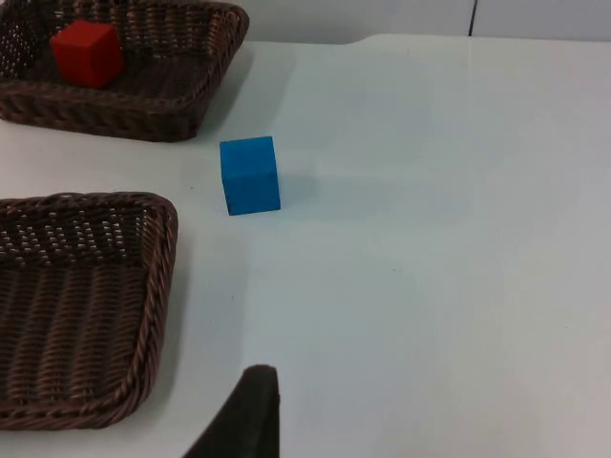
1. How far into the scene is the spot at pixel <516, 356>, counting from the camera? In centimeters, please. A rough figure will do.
43 centimeters
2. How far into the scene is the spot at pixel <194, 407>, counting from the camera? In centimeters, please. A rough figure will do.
42 centimeters
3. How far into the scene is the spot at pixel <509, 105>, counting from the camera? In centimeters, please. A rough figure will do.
63 centimeters
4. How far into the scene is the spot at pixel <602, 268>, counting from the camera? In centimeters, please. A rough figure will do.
48 centimeters
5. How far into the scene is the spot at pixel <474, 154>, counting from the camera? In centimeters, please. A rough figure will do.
58 centimeters
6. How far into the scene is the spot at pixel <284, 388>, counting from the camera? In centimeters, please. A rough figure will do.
42 centimeters
